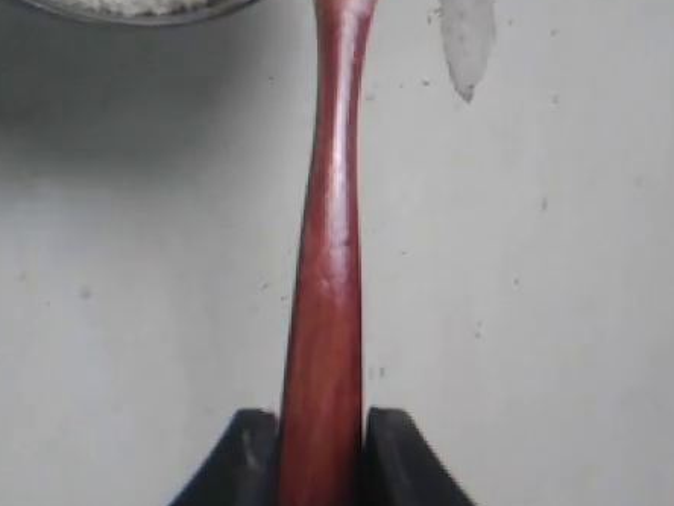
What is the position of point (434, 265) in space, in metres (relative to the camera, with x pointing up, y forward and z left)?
(-0.006, 0.341, -0.045)

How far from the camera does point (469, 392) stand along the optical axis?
37.0 centimetres

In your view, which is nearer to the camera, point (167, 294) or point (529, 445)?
point (167, 294)

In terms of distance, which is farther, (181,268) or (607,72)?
(607,72)

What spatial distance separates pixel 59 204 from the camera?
246mm

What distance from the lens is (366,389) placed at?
1.094ft

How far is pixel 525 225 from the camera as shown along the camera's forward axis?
14.49 inches

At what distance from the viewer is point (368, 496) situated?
0.104 meters

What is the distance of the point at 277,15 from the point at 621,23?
0.636ft

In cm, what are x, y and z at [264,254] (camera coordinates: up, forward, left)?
(-0.1, 29.1, 2.8)

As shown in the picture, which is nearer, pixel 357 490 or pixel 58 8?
pixel 357 490

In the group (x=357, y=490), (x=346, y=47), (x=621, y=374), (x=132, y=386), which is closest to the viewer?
(x=357, y=490)

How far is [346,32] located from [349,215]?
1.34 inches

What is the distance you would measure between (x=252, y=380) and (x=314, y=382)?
198mm

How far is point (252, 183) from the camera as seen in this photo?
11.12 inches

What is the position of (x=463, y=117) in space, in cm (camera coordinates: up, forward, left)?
(6.0, 33.3, -5.6)

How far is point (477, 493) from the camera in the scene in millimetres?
388

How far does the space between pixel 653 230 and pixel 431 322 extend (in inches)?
6.34

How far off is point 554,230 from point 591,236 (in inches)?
1.14

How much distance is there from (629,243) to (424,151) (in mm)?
158

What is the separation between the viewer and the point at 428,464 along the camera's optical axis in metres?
0.097

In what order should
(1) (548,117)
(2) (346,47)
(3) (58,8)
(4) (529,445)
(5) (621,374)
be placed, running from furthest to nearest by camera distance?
(5) (621,374) → (4) (529,445) → (1) (548,117) → (3) (58,8) → (2) (346,47)

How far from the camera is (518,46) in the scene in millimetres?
343
